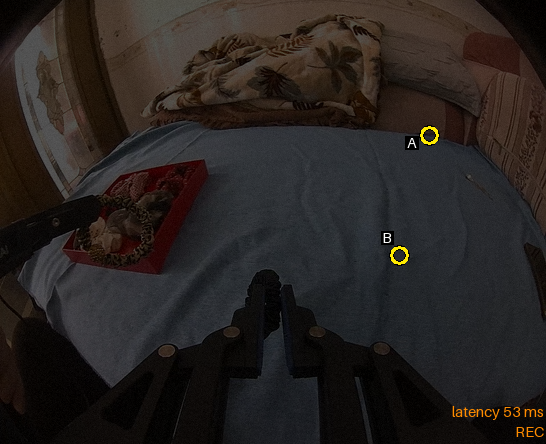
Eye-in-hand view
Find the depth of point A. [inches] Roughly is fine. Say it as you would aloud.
Eighteen inches.
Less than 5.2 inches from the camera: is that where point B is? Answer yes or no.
No.
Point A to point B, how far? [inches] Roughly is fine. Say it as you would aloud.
Twenty-one inches.
